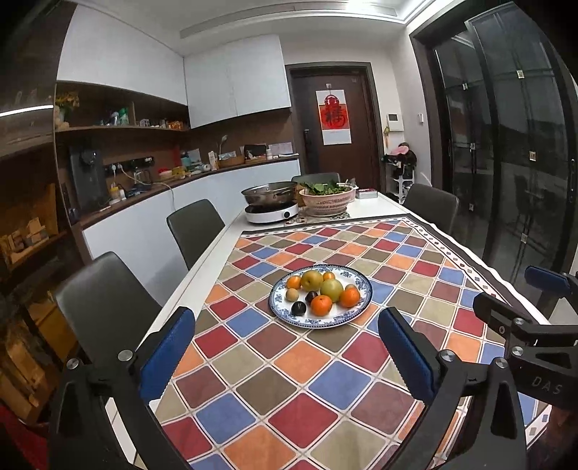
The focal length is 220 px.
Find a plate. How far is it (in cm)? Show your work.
Position in the image: (280, 306)
Opposite edges: (269, 296), (371, 296)
Size in the image = 371 - 269 = 102 px
Physical size ~ 21.6 cm
Distance = focal length * physical size / size in the image = 220 * 21.6 / 102 = 46.6 cm
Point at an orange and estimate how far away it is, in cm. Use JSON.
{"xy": [350, 296], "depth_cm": 40.4}
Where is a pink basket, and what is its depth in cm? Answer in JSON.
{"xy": [332, 204], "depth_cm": 91.0}
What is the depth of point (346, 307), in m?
0.415
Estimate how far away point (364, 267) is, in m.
0.543
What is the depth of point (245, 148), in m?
2.166
